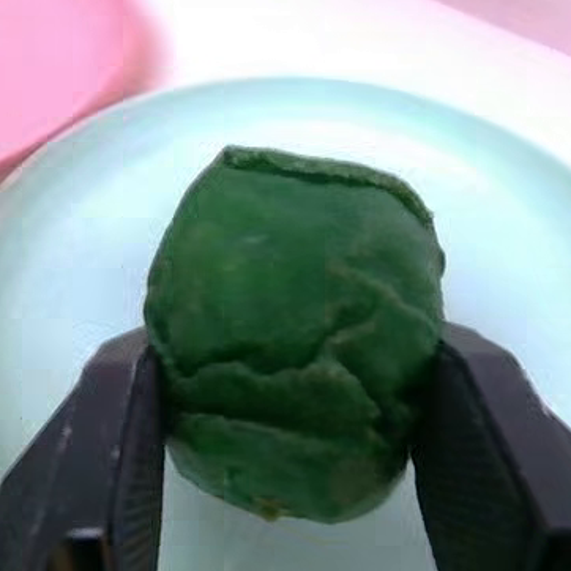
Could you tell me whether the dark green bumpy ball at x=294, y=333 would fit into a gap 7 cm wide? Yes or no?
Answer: yes
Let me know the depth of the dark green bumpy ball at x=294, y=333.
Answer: approximately 2.9 in
